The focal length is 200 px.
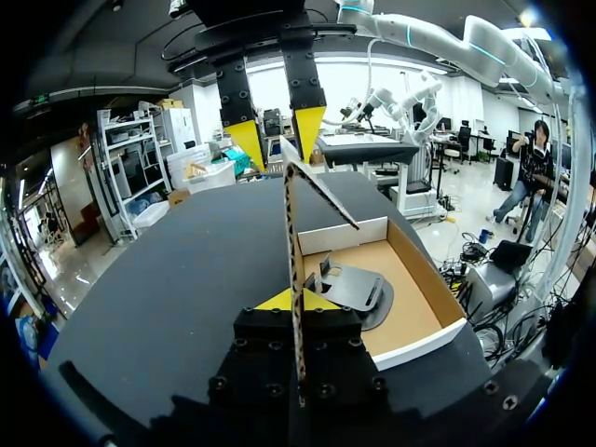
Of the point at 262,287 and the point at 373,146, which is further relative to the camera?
the point at 373,146

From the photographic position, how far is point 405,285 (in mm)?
192

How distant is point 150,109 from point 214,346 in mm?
4419

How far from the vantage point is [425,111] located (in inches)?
47.66

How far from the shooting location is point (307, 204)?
0.451 m

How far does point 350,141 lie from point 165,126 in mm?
3762

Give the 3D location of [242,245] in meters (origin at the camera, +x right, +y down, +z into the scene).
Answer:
(-0.100, 0.046, 0.334)

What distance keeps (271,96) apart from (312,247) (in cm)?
500.6

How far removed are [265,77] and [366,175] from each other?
3.758 m

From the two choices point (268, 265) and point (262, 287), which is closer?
point (262, 287)

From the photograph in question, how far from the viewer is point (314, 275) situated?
202mm

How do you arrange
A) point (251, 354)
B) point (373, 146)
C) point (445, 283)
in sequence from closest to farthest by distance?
point (251, 354) → point (445, 283) → point (373, 146)

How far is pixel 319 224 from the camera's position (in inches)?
14.31

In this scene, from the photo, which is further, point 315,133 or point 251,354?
point 315,133

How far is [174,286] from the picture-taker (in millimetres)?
250

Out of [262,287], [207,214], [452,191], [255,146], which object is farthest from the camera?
[452,191]

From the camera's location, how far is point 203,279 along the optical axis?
26.1 cm

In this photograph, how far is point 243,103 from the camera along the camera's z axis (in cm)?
10.3

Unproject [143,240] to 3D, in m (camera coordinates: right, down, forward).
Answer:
(-0.423, 0.059, 0.410)

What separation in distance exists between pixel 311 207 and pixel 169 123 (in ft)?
13.834

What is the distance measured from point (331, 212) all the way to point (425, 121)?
1.539 metres

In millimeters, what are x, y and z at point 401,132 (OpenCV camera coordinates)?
(1020, -863, 1640)

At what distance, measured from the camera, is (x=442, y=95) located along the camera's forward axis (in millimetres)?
3364
